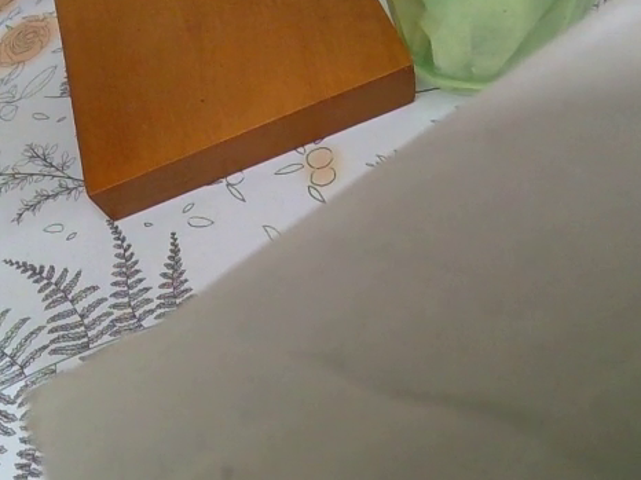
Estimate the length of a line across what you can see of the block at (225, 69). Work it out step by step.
Actual size: about 12.5 cm
Edges: (70, 96), (402, 40)
Size in the image = sqrt((402 - 70)^2 + (96 - 40)^2) = 337 px
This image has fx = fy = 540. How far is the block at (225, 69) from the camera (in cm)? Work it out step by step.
Depth = focal length * actual size / size in the image = 540 * 12.5 / 337 = 20.0 cm
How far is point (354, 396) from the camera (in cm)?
15.4
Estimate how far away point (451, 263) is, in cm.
16.5
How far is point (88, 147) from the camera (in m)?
0.19
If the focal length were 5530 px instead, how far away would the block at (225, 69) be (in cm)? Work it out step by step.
Depth = focal length * actual size / size in the image = 5530 * 12.5 / 337 = 205.1 cm
